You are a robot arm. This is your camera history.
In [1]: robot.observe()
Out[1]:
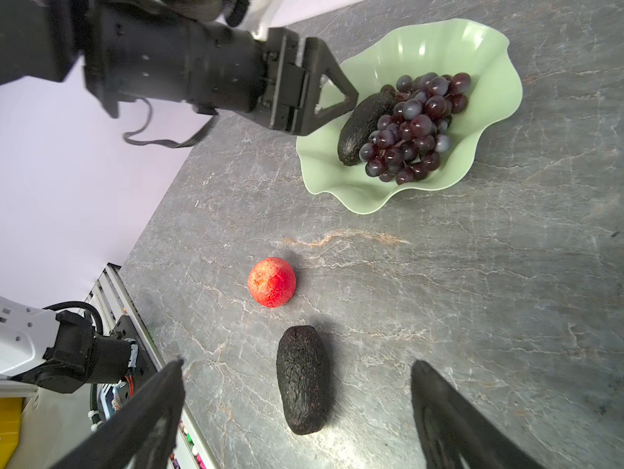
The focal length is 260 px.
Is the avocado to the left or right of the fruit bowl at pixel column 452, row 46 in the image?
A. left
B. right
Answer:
A
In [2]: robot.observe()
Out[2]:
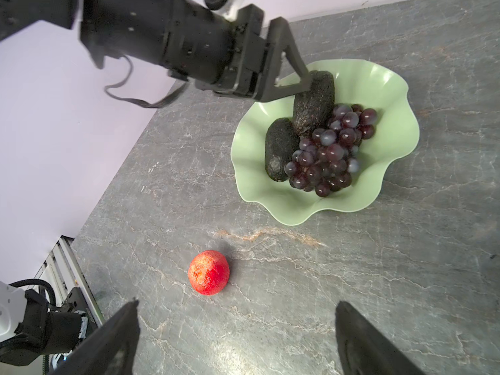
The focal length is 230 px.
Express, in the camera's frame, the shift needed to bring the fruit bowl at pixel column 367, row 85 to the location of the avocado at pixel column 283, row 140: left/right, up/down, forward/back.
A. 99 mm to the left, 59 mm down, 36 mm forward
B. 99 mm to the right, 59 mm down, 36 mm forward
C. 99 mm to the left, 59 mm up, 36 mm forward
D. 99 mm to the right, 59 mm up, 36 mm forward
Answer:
A
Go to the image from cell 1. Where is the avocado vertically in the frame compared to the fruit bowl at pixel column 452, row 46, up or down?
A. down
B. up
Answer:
A
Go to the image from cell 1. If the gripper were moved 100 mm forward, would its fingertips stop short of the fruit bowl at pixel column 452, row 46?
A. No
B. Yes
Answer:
B
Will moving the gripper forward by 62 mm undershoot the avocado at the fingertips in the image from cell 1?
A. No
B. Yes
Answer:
B
